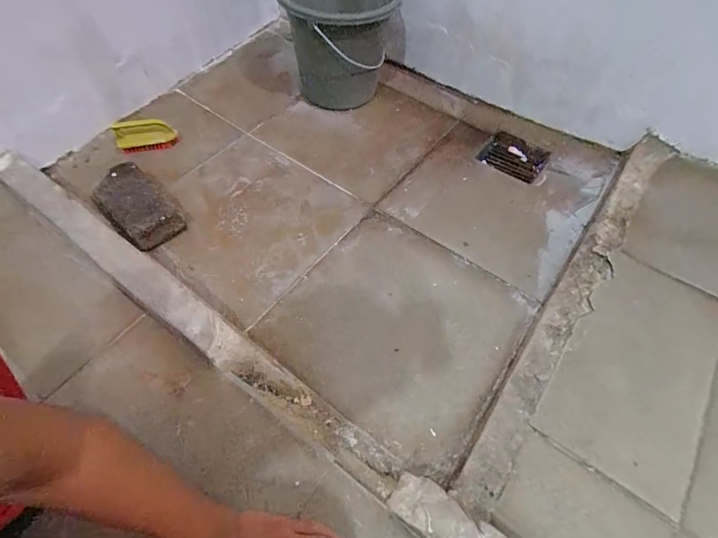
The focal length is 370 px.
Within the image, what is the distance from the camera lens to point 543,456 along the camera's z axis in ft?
1.715

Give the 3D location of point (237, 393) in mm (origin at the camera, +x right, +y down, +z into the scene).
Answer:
(-184, 187, 551)

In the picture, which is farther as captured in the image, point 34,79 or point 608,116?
point 608,116

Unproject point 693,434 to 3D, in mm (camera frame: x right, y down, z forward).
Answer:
(466, 232, 536)

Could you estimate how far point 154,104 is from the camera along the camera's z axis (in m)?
0.956

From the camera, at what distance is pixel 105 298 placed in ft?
2.073

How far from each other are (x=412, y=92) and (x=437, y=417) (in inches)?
32.44

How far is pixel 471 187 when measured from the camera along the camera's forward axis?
87.0 cm

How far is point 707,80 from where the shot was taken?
80.9 cm

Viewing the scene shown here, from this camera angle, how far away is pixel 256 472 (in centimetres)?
49.9

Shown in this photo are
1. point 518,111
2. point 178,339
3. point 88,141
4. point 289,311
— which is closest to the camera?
point 178,339

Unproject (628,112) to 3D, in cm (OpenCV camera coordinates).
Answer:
(60.8, -35.5, 87.6)

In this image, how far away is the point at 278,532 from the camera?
441 millimetres

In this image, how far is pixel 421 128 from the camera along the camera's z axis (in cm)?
96.0

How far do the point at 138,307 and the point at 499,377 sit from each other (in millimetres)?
619

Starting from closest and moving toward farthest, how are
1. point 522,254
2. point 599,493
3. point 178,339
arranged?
point 599,493
point 178,339
point 522,254

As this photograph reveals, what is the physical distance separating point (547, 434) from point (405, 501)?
22.8 centimetres

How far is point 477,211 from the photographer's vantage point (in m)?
0.825

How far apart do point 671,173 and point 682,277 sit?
0.895ft

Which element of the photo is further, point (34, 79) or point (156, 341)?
point (34, 79)

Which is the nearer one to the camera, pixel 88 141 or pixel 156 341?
pixel 156 341

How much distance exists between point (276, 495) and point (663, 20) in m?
1.129

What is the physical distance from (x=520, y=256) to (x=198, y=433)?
2.161ft
